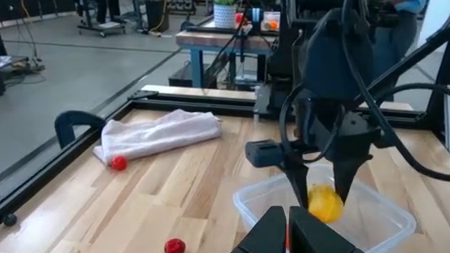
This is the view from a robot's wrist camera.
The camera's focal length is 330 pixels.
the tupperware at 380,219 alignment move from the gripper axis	16 centimetres to the right, then 18 centimetres down
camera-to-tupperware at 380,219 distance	48 centimetres
